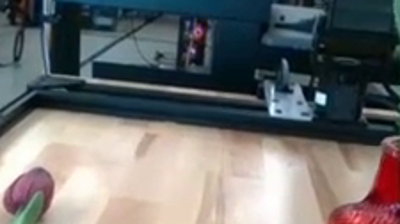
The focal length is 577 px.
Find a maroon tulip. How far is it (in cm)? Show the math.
Location: (29, 191)
Edge pixels: (4, 191), (54, 191)
Size in pixels = 54 - 4 = 50 px
True size ~ 3.6 cm
Depth = focal length * true size / size in pixels = 577 * 3.6 / 50 = 41.5 cm
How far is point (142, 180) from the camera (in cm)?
51.9
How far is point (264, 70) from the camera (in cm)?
101.1
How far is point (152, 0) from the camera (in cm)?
100.4
